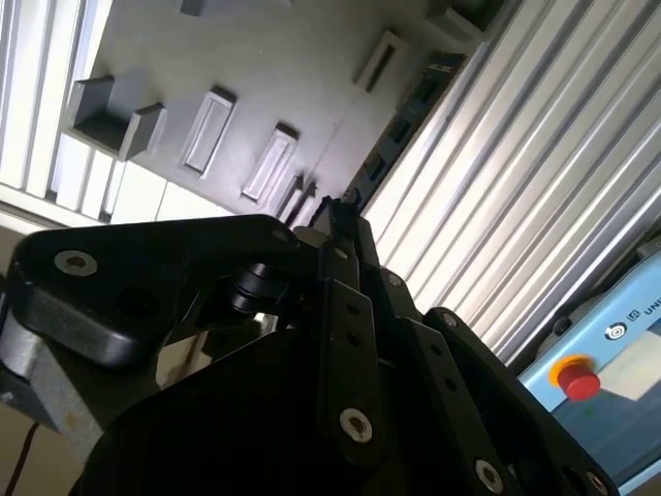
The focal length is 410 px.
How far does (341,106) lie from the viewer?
27.2cm

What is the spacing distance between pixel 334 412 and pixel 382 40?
8.98 inches

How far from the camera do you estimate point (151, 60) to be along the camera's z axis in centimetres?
25.6

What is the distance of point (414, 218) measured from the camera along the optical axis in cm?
31.9

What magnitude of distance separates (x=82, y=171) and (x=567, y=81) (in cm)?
34.7

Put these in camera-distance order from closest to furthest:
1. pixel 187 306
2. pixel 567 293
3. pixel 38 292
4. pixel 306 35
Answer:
pixel 38 292 < pixel 187 306 < pixel 306 35 < pixel 567 293

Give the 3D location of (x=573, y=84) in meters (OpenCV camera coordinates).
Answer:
(0.167, -0.111, 0.276)

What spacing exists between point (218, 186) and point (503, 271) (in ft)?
0.788

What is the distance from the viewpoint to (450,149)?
0.295 meters

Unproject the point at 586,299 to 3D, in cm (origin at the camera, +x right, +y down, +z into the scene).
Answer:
(22.7, 4.6, 35.8)

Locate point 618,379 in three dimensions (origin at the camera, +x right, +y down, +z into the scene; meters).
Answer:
(0.252, 0.115, 0.352)

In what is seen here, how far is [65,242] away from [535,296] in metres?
0.365

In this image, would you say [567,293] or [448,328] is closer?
[448,328]

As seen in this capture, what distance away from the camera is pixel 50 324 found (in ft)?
0.214

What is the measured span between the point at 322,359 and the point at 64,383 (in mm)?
41

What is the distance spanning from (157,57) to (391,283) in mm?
226

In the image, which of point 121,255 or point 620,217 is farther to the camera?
point 620,217

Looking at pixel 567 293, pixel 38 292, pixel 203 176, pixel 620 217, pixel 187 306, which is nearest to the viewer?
pixel 38 292

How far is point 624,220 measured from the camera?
32.5 cm

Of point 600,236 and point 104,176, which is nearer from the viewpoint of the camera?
point 104,176

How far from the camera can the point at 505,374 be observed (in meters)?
0.100

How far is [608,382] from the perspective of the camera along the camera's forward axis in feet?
1.160

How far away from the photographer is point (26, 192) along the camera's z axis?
0.986 feet
